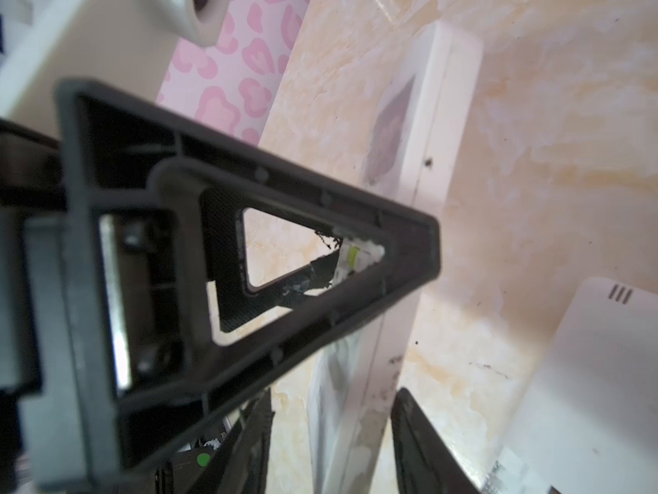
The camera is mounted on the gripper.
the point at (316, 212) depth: 6.1 centimeters
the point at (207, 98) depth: 48.5 centimeters
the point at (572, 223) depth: 15.8 centimeters
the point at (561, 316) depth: 15.3 centimeters
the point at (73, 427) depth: 4.3 centimeters
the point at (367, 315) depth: 6.8 centimeters
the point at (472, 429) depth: 17.0 centimeters
